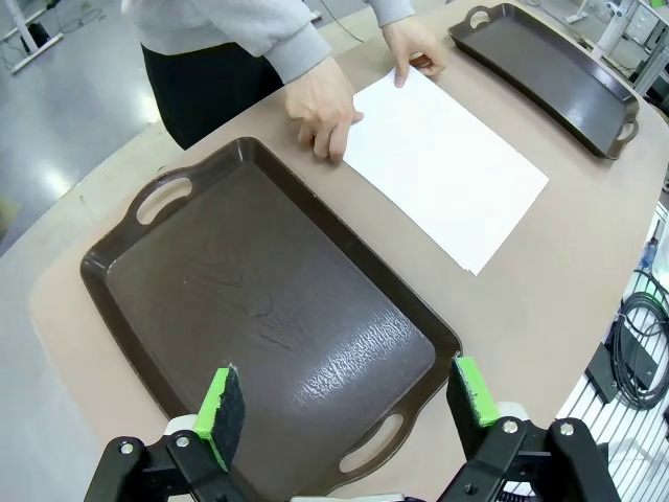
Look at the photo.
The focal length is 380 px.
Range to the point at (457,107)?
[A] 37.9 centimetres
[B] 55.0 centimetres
B

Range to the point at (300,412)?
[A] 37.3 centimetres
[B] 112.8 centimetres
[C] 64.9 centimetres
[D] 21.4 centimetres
A

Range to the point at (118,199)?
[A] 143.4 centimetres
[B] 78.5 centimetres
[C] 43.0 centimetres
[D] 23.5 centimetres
A

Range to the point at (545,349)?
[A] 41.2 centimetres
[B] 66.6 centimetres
A

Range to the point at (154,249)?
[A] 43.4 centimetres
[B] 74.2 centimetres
A

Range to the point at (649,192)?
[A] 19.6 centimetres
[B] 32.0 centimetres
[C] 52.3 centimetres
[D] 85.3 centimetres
C

